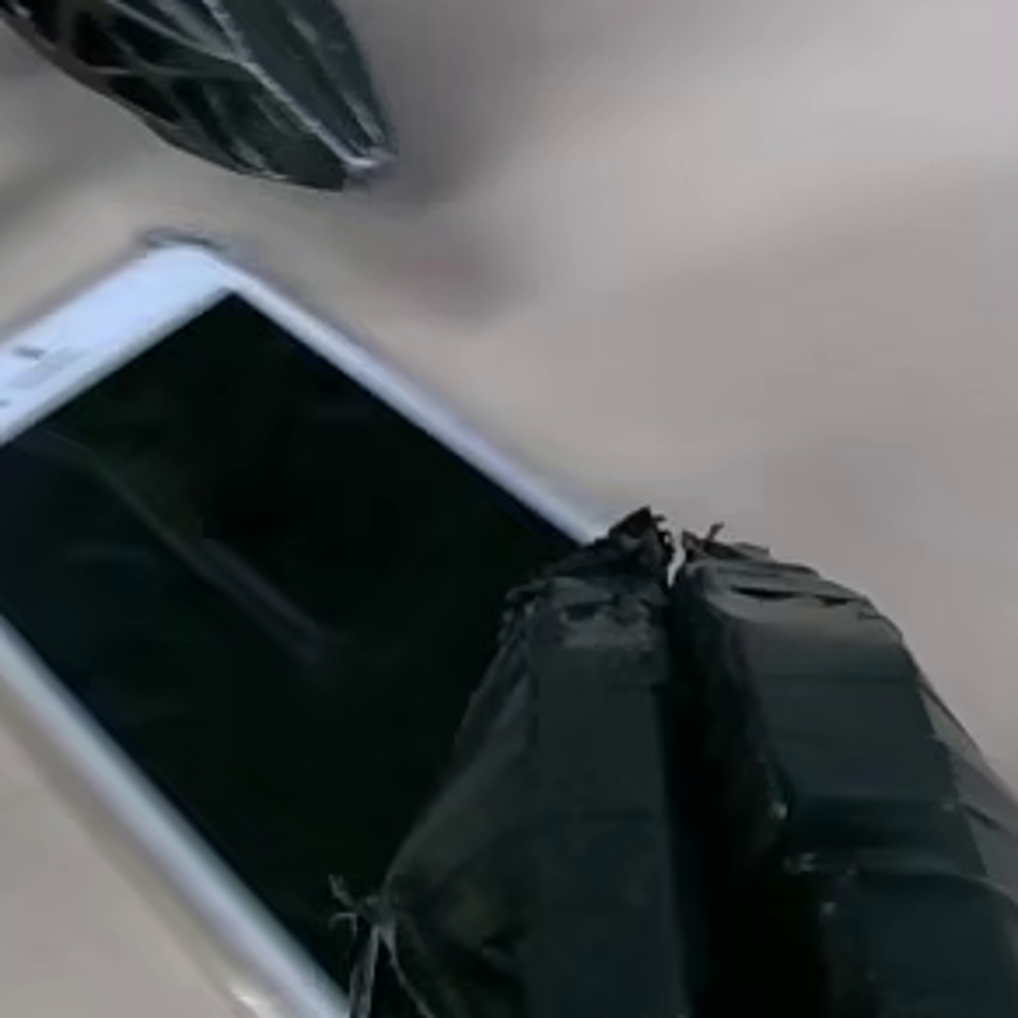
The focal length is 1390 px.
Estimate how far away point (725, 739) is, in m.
0.071
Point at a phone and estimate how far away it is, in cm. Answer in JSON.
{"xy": [225, 554], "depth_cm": 16.0}
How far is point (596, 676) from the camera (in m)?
0.073
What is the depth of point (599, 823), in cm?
6.3
